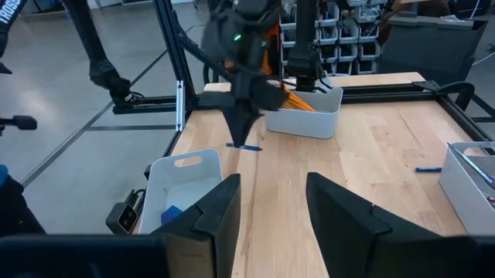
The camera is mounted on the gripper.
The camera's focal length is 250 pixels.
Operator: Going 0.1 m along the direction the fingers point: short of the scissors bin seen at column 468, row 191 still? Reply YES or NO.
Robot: YES
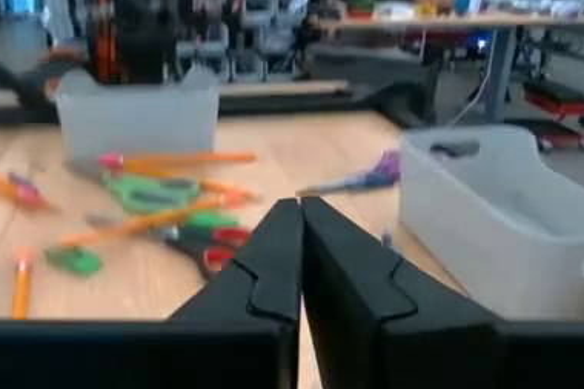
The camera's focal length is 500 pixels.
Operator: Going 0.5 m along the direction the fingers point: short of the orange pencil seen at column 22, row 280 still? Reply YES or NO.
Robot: NO
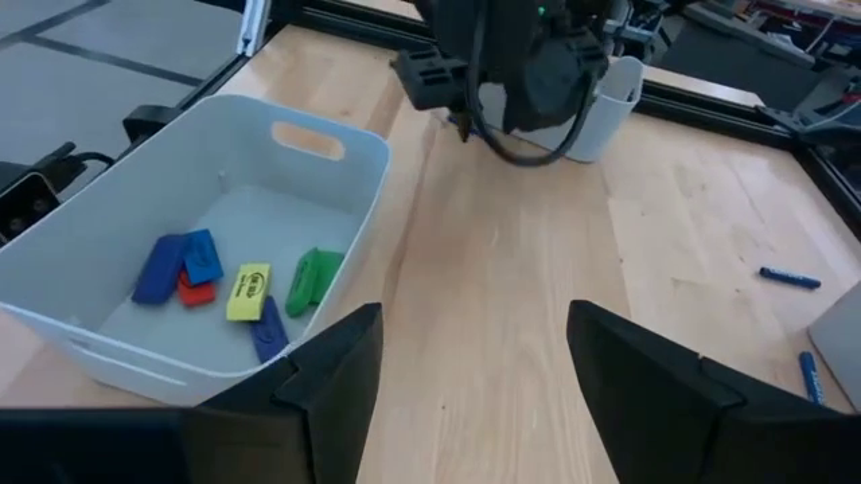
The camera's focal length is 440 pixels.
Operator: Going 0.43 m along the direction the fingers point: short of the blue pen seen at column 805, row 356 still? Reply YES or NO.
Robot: NO
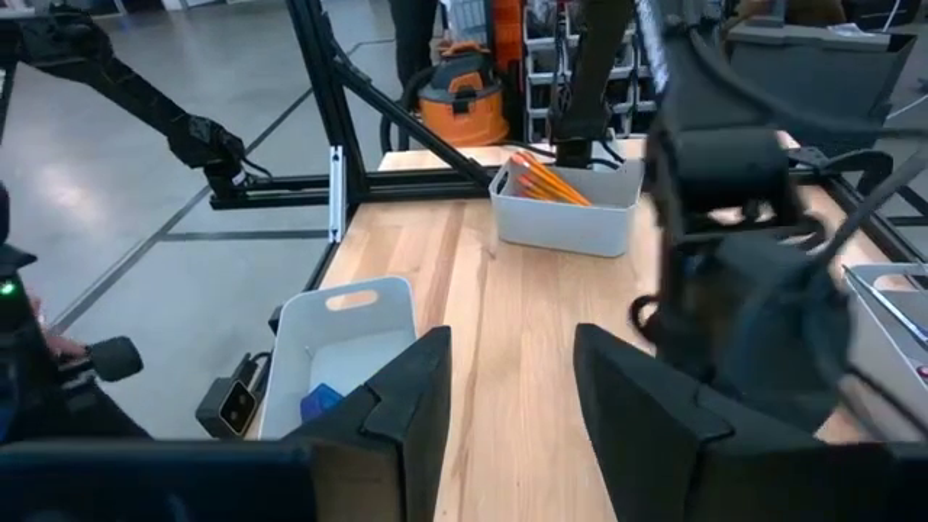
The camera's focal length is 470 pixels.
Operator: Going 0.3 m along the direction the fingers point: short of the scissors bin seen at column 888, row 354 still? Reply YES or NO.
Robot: NO
